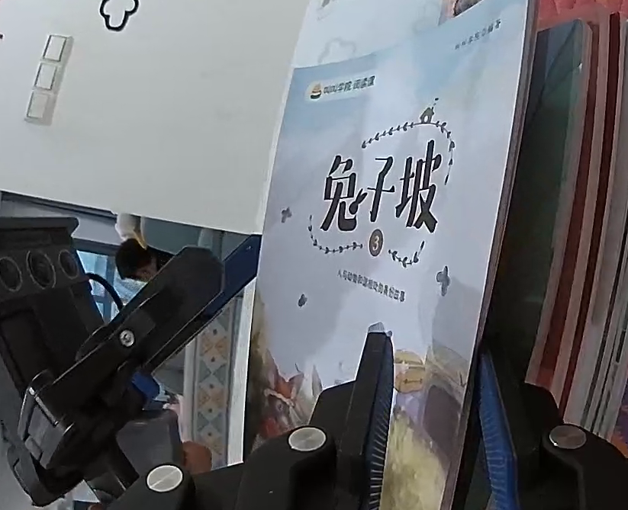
Question: How far does the spot at <130, 122> sit from the spot at <357, 70>?
A) 187 cm B) 122 cm C) 287 cm
Answer: B)

Question: What's the camera's distance to the spot at <28, 261>?
A) 14 cm B) 30 cm C) 45 cm D) 21 cm
Answer: D)

Question: How far off is the spot at <130, 122> from whoever took this picture?
A) 125 cm B) 65 cm
Answer: A)

Question: Can you estimate how far the spot at <501, 437> is from the spot at <339, 162>?
A) 15 cm B) 6 cm C) 10 cm
Answer: A)

Question: Estimate the camera's range to the spot at <357, 70>.
A) 6 cm B) 11 cm C) 21 cm D) 3 cm
Answer: C)

